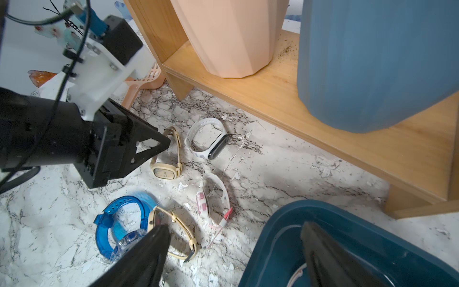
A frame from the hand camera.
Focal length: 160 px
Q1. Is the gap between the fingertips and the storage box located at (373, 233) smaller than 30 cm? Yes or no?
A1. Yes.

Q2. Along the approach direction, how far is the blue watch located at (119, 224) past the fingertips in cm? A rough figure will do. Number only.
A2. 9

Q3. Checking alignment with the blue watch located at (119, 224): does the arm go left or right?
A3. left

